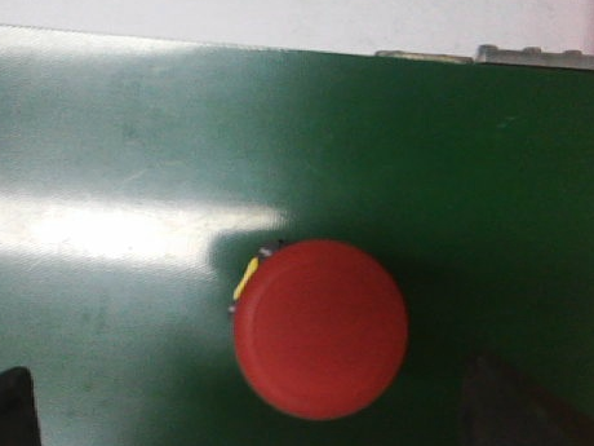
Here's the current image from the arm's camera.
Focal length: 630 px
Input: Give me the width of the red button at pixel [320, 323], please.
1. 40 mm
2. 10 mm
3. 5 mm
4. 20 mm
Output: 1
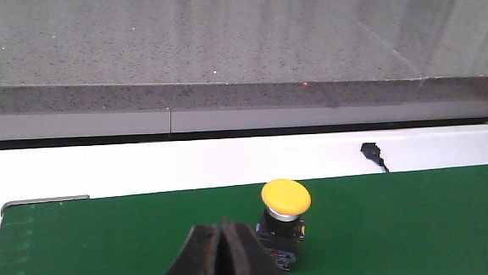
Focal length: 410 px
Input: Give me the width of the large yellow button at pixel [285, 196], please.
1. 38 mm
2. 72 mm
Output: 1
